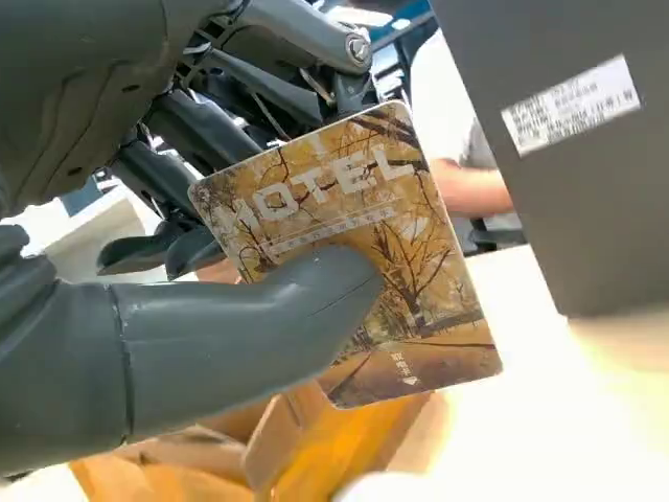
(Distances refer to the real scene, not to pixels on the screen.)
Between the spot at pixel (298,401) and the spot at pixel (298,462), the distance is 1 inch.
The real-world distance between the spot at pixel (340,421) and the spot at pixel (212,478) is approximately 3 inches.
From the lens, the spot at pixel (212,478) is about 8 inches away.
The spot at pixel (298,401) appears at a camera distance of 9 inches.
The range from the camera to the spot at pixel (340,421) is 9 inches.
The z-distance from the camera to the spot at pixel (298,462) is 8 inches.
